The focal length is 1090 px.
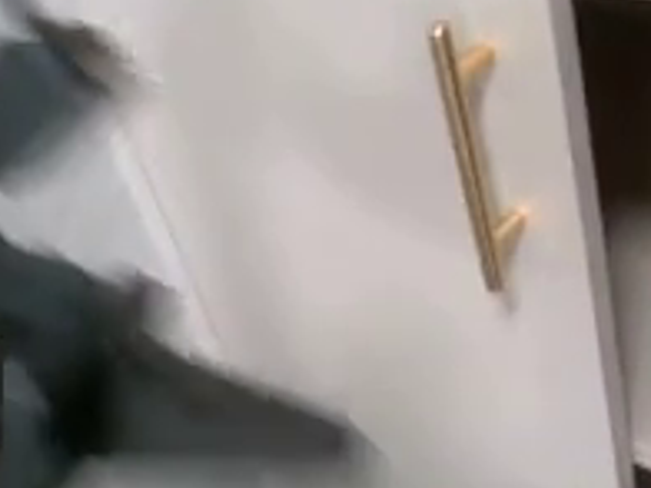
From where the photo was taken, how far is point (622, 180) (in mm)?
845

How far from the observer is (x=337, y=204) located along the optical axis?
67.1cm

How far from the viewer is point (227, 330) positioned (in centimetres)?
91.6

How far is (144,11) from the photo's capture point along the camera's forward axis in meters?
0.673

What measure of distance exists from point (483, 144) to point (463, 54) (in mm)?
50

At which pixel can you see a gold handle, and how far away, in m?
(469, 147), 0.517 m

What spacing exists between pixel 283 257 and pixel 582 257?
267 millimetres

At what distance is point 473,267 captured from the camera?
61.1cm

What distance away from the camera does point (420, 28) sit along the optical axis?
0.522 meters

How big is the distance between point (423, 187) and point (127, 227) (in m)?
0.363

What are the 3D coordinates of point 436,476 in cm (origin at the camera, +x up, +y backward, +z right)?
(-17.8, -80.8, 8.5)

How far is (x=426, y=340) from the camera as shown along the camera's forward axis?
0.700 metres

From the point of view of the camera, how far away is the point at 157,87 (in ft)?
2.377

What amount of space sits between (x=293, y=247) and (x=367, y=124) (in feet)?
0.544

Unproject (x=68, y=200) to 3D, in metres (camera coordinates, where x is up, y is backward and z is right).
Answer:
(0.031, -0.846, -0.199)
